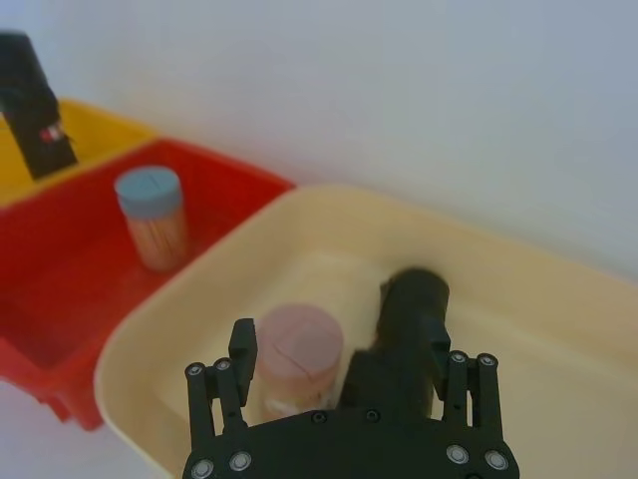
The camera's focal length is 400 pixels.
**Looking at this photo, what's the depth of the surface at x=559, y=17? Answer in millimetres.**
Its depth is about 250 millimetres.

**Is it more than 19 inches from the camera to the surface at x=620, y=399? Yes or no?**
No

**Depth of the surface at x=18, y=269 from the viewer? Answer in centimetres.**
Somewhere near 32.5 centimetres.

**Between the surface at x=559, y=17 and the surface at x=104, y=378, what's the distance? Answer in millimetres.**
Estimated: 344 millimetres.

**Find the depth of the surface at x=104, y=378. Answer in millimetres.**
Approximately 201 millimetres.

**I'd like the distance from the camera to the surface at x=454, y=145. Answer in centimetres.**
Looks like 32.8 centimetres.

